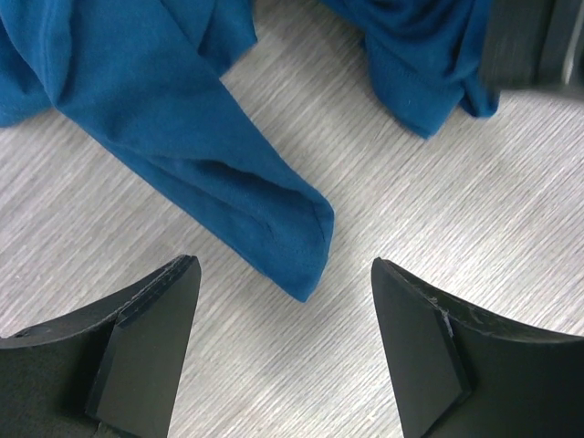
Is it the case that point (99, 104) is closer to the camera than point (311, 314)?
yep
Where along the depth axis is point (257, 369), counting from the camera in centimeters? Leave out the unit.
18.8
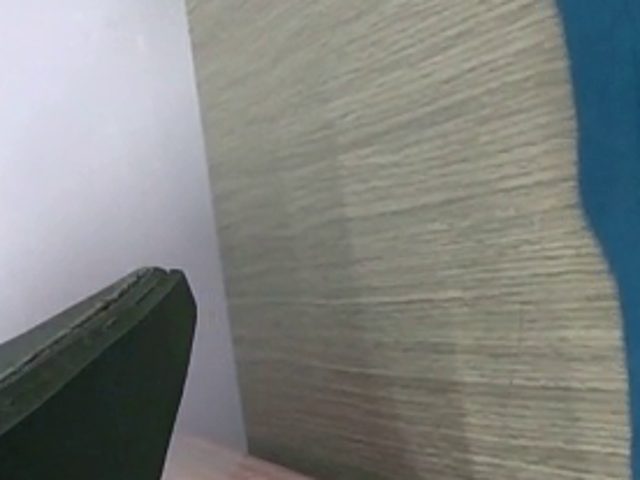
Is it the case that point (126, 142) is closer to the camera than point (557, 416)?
nope
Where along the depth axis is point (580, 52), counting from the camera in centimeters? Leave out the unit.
20.7
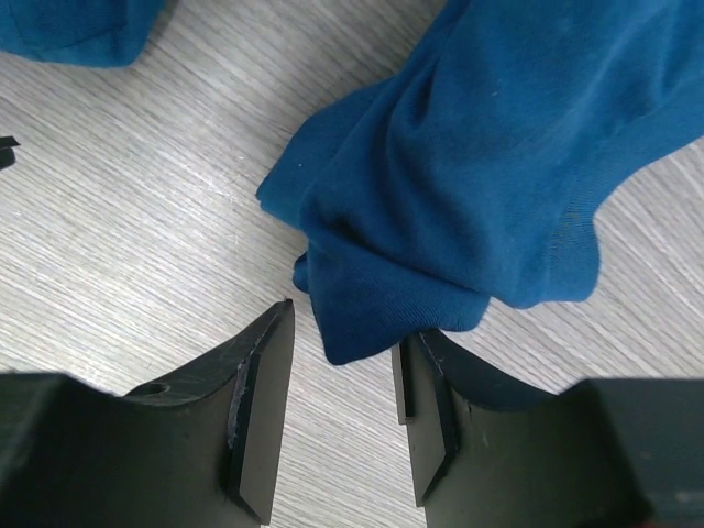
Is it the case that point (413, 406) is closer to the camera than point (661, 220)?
yep
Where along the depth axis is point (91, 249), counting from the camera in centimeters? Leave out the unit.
15.0
